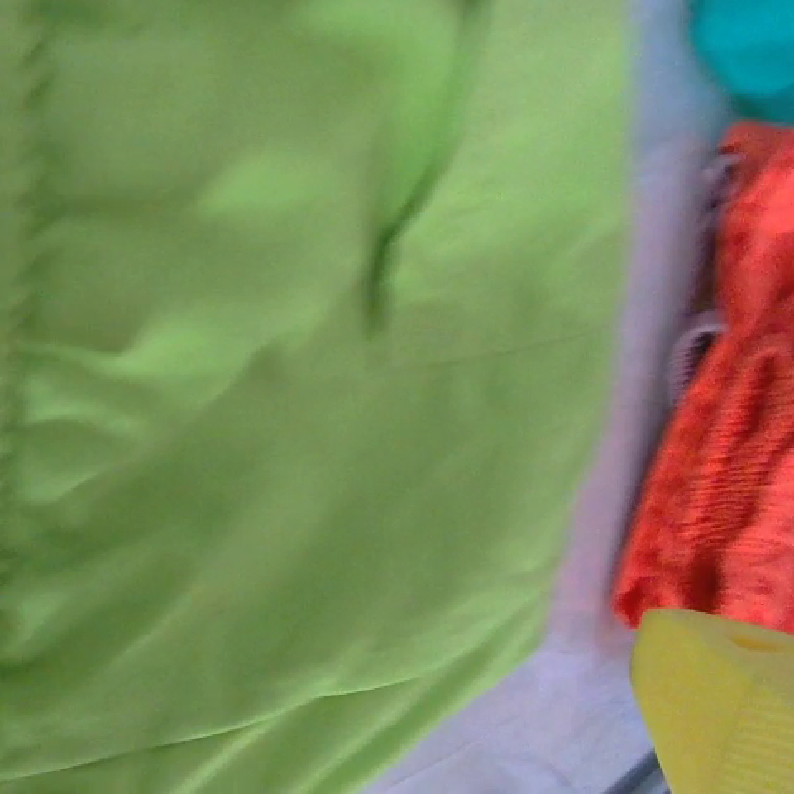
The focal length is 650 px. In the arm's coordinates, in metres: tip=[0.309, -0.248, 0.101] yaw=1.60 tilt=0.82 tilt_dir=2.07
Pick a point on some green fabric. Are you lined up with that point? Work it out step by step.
Green fabric: pixel (187, 520)
Where the gripper would land, going straight down: (133, 558)
Gap right in the picture: about 0.013 m
Gap up in the picture: about 0.005 m
Picture right, in the arm's axes = (cos(yaw), sin(yaw)) = (cos(1.60), sin(1.60)) = (-0.029, 1.000)
Picture up, in the arm's axes = (-sin(yaw), cos(yaw)) = (-1.000, -0.029)
Move = gap right * picture right + gap up * picture up = 0.013 * (-0.029, 1.000) + 0.005 * (-1.000, -0.029) = (-0.005, 0.013) m
New position = tip + move = (0.309, -0.248) + (-0.005, 0.013) = (0.304, -0.235) m
Length of the move = sqrt((-0.005)^2 + 0.013^2) = 0.014 m
Lined up (within 0.02 m)? 0.014 < 0.02, so yes
